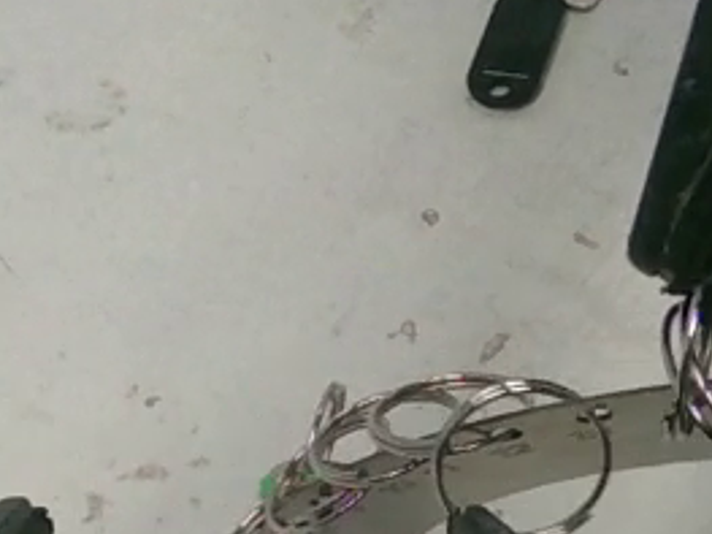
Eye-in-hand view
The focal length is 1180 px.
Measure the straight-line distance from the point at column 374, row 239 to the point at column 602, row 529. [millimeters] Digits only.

103

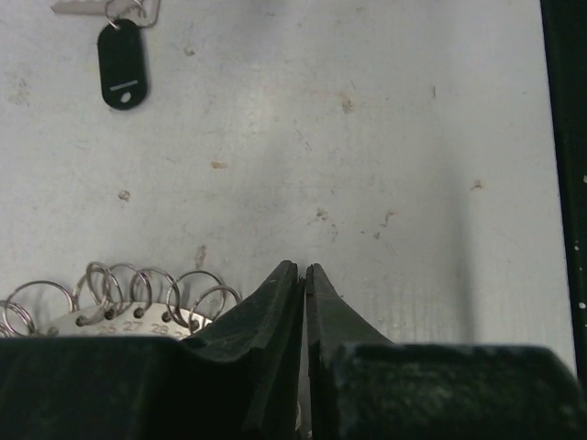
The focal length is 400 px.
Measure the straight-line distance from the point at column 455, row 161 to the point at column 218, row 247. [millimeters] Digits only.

112

